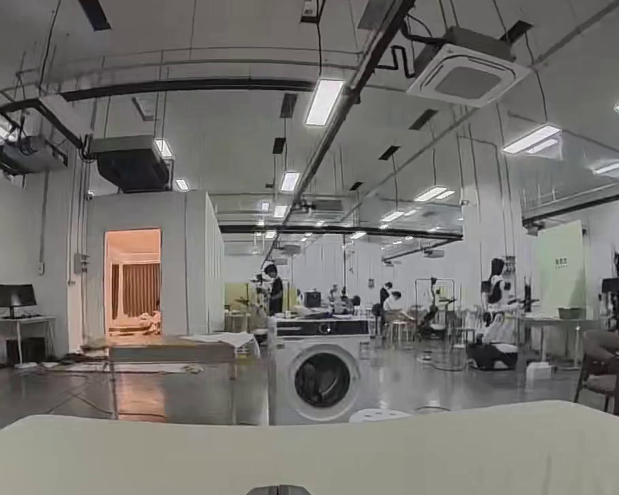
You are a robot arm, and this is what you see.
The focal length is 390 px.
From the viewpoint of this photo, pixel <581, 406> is 1133 mm away.
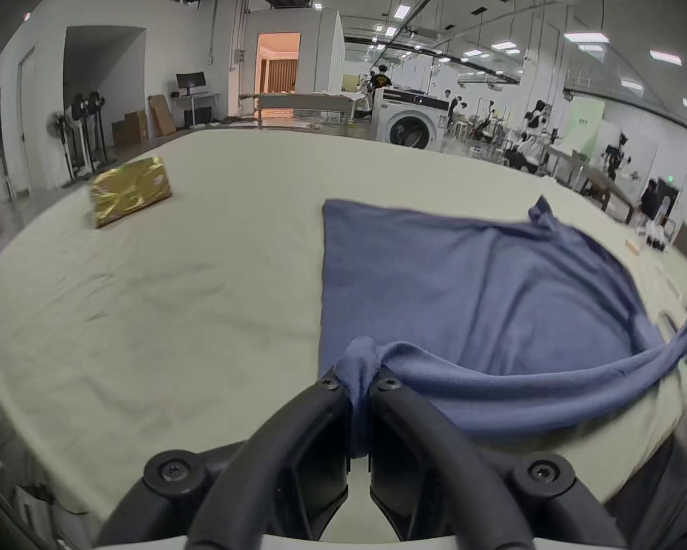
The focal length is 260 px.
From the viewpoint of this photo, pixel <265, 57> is 5011 mm away.
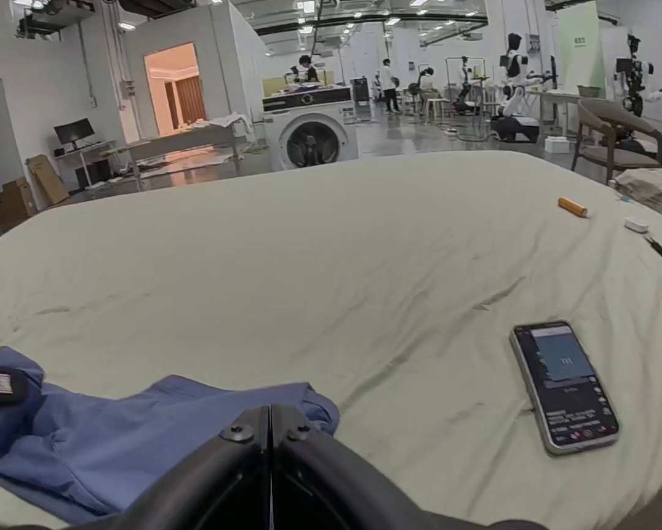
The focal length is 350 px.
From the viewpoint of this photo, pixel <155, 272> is 547 mm away.
